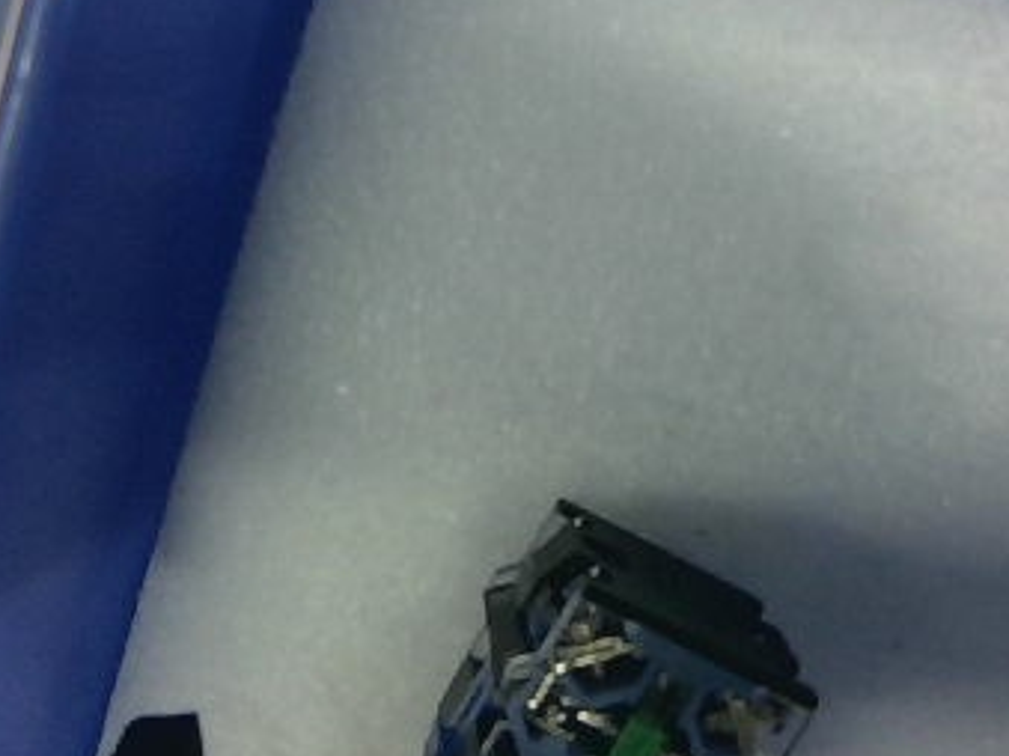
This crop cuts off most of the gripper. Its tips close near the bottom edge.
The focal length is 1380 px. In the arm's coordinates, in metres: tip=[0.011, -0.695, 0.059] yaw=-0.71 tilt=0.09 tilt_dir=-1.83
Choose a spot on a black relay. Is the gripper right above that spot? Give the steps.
Black relay: pixel (635, 718)
Where the gripper would land: (614, 743)
Gap right in the picture: about 0.002 m
Gap up in the picture: about 0.003 m
Picture right, in the arm's axes = (cos(yaw), sin(yaw)) = (cos(-0.71), sin(-0.71)) = (0.758, -0.652)
Picture up, in the arm's axes = (-sin(yaw), cos(yaw)) = (0.652, 0.758)
Move = gap right * picture right + gap up * picture up = 0.002 * (0.758, -0.652) + 0.003 * (0.652, 0.758) = (0.003, 0.001) m
New position = tip + move = (0.011, -0.695) + (0.003, 0.001) = (0.014, -0.694) m
Distance to move = sqrt(0.003^2 + 0.001^2) = 0.003 m
Lined up (within 0.02 m)? 0.003 < 0.02, so yes
